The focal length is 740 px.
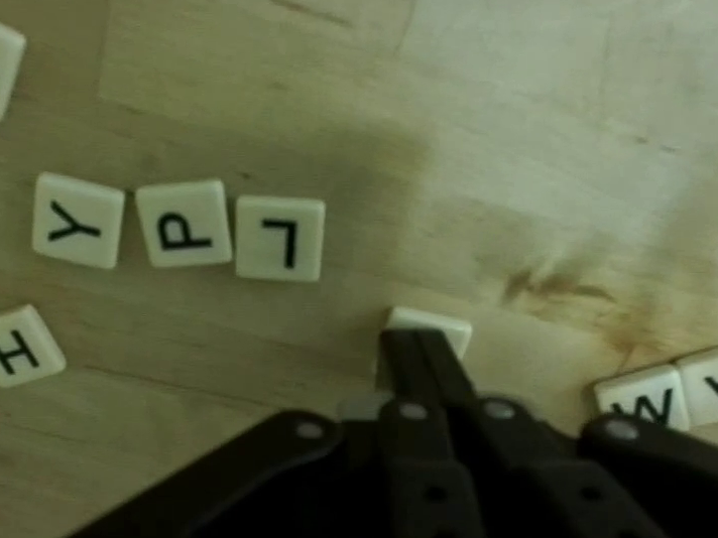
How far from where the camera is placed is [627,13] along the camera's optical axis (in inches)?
5.70

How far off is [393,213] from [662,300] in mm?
64

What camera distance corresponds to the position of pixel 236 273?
16.7 centimetres

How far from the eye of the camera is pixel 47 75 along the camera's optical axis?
0.14 meters

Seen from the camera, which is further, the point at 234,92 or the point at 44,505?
the point at 44,505

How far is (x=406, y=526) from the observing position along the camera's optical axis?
0.09m

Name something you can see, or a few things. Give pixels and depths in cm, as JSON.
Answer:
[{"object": "single tile", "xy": [443, 324], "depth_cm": 17.5}]

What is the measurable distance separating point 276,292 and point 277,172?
29 mm

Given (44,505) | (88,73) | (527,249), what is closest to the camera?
(88,73)

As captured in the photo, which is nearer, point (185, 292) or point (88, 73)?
point (88, 73)

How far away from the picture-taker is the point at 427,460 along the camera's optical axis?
0.11 metres

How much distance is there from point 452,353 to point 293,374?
0.04 metres

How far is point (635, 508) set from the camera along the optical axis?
9.7cm

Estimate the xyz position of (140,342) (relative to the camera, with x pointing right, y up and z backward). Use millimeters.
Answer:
(-53, -18, -175)

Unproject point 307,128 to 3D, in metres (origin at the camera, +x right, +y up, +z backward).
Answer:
(-0.011, 0.029, -0.152)

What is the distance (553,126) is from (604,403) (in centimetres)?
6.9

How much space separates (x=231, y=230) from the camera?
0.529 feet

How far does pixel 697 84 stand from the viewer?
151 mm
